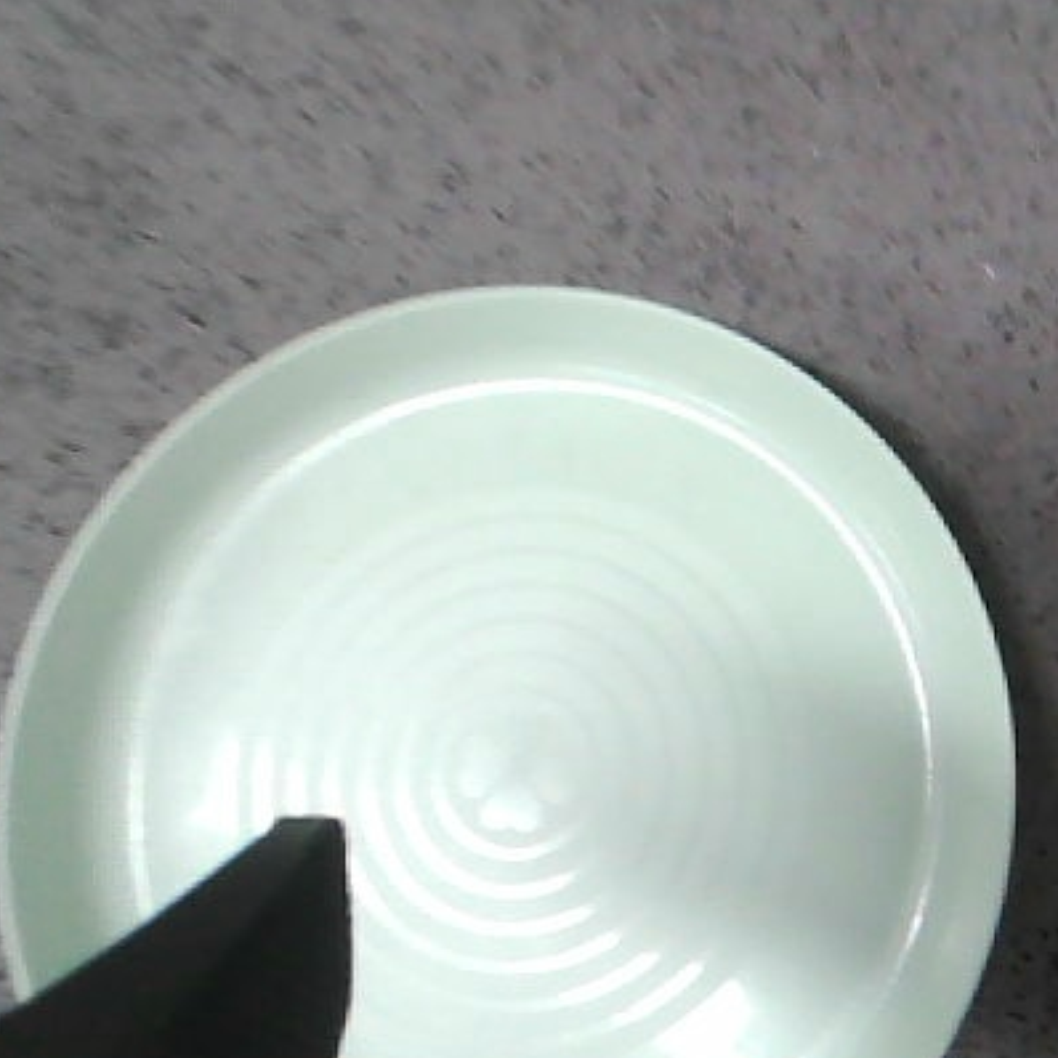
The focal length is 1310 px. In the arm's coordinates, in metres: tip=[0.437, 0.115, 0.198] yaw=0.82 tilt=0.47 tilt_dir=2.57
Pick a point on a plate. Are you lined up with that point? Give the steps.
Plate: at (535, 583)
Going straight down, the gripper lands at: (771, 807)
Gap right in the picture ≈ -0.047 m
Gap up in the picture ≈ 0.043 m
Picture right, in the arm's axes = (cos(yaw), sin(yaw)) = (cos(0.82), sin(0.82)) = (0.682, 0.731)
Picture up, in the arm's axes = (-sin(yaw), cos(yaw)) = (-0.731, 0.682)
Move = gap right × picture right + gap up × picture up = -0.047 × (0.682, 0.731) + 0.043 × (-0.731, 0.682) = (-0.063, -0.005) m
Target = tip + move = (0.437, 0.115) + (-0.063, -0.005) = (0.374, 0.110) m
Distance to move = √((-0.063)² + (-0.005)²) = 0.063 m
Lined up (within 0.02 m)? 0.063 ≥ 0.02, so no
